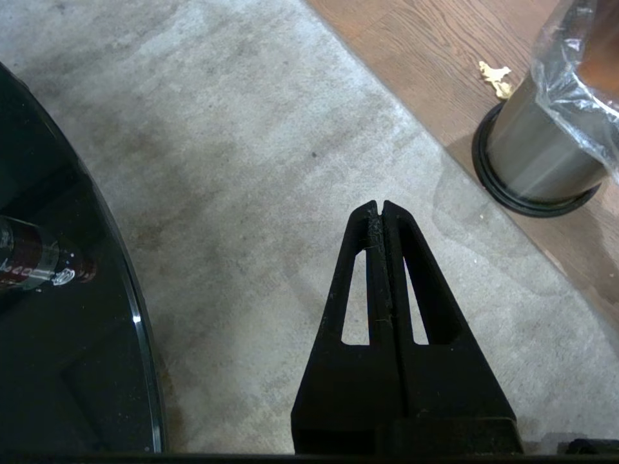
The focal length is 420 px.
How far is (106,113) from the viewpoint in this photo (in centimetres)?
84.6

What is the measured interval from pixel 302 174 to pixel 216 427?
1.463 ft

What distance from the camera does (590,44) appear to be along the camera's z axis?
1.854 feet

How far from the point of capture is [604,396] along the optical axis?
61.9 centimetres

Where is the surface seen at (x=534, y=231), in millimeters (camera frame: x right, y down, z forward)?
(392, -1, 699)

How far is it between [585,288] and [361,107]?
0.509 m

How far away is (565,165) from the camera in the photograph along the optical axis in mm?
568

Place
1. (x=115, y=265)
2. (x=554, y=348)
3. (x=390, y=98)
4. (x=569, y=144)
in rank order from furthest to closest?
(x=390, y=98), (x=554, y=348), (x=569, y=144), (x=115, y=265)

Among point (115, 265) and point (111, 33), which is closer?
point (115, 265)

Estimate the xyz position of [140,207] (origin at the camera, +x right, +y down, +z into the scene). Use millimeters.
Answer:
(-303, -43, 785)

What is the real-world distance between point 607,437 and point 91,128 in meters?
1.044

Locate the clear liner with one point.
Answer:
(578, 102)

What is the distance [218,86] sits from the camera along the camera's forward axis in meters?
0.836

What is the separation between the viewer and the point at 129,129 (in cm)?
83.1

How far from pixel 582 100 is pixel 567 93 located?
18 mm

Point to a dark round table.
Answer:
[43, 344]

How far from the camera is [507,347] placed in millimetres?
655

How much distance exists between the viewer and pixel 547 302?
26.20 inches

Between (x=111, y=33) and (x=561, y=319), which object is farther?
(x=111, y=33)
